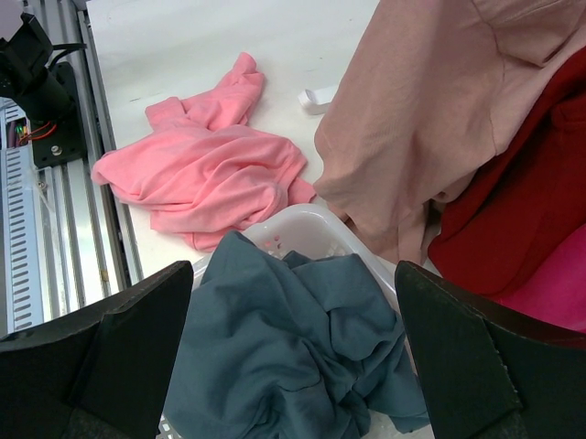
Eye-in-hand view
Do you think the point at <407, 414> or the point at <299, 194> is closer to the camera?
the point at <407, 414>
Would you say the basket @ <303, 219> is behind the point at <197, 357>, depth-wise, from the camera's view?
yes
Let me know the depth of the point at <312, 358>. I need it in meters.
0.279 metres
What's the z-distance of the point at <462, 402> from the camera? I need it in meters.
0.092 metres
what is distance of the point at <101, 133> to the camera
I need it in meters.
0.536 metres
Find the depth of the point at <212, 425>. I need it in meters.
0.271 metres
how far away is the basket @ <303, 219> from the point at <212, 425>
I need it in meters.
0.187 metres
